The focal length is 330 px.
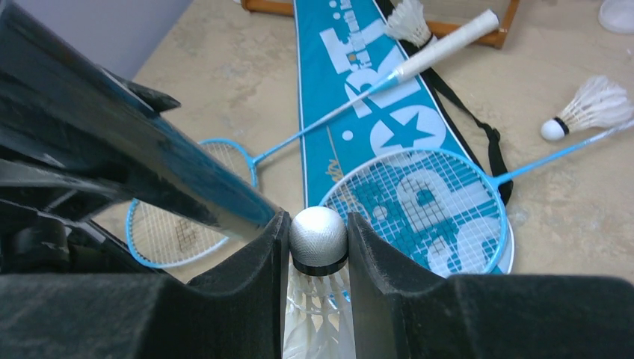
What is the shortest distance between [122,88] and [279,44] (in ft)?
1.525

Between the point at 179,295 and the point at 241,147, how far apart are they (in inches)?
19.88

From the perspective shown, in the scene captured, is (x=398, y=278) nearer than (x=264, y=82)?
Yes

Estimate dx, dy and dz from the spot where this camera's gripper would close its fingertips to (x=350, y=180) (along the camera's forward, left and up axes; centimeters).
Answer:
(29.8, -3.9, 2.1)

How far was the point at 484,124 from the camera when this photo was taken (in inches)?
17.31

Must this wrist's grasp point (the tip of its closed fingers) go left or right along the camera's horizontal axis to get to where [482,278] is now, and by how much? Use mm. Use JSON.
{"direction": "right", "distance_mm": 19}

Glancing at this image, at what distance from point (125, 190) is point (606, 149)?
20.18 inches

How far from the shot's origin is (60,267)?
0.415 m

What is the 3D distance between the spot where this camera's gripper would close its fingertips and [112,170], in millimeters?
141

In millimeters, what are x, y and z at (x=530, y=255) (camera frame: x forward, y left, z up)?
(372, -240, -81)

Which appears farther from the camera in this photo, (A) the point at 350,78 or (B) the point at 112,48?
(B) the point at 112,48

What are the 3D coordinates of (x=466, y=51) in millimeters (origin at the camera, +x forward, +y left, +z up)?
(497, -222, 206)

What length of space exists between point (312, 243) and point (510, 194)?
1.136 ft

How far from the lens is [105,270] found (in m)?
0.491

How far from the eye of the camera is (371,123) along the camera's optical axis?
481mm

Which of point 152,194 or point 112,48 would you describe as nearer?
point 152,194

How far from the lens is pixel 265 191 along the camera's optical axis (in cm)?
49.7

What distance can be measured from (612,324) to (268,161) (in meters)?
0.501

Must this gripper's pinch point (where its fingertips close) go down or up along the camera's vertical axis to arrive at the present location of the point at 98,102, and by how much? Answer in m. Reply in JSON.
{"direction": "up", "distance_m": 0.060}

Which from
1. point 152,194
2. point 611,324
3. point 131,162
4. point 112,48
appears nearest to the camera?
point 611,324

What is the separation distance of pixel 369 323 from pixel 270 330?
0.024m

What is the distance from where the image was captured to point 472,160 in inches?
16.51

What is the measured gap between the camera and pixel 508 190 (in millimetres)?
389

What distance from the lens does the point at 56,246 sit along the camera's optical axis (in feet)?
1.363

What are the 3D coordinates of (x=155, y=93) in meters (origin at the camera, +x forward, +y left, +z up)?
(0.230, 0.119, 0.065)

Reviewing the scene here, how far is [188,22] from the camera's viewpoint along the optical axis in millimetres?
710

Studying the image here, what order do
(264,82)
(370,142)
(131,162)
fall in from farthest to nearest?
(264,82), (370,142), (131,162)
